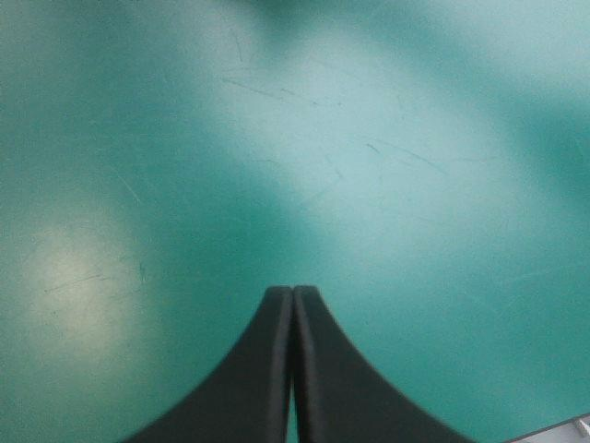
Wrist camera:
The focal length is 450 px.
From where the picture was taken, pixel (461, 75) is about 0.262 meters away.
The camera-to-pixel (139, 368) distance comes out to 0.262 meters.
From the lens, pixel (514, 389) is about 0.272 meters away.
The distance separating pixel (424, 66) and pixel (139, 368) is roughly 0.236 meters.
